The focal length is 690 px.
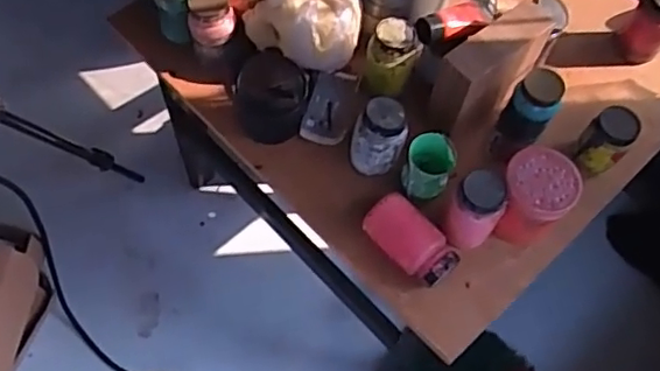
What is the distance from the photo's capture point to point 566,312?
4.702 feet

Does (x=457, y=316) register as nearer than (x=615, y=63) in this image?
Yes

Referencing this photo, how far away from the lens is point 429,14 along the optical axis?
894mm

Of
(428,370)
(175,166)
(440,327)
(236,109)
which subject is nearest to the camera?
(440,327)

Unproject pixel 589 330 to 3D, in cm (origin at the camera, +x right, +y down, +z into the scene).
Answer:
(53.2, 29.8, 140.7)

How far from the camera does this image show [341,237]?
2.941ft

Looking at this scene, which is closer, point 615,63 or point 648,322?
point 615,63

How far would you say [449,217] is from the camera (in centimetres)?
82.9

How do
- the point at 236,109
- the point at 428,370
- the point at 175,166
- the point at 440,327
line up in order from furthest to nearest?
the point at 175,166
the point at 428,370
the point at 236,109
the point at 440,327

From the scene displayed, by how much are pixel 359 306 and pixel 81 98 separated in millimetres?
900

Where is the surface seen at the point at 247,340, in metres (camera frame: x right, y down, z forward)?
(-0.166, 0.312, 1.385)

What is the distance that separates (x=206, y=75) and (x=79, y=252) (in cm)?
57.6

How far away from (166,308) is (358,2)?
774 mm

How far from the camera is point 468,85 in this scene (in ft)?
2.720

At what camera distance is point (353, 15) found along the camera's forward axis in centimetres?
90.3

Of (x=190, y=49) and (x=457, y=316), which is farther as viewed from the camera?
(x=190, y=49)

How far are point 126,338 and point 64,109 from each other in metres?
0.585

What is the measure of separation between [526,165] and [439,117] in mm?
137

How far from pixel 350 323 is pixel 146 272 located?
16.80 inches

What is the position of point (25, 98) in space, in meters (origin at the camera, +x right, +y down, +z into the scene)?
(-0.711, -0.202, 1.599)

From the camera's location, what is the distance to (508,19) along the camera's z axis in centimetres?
86.2

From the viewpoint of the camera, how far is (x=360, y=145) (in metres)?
0.865

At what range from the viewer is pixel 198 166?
1495 mm
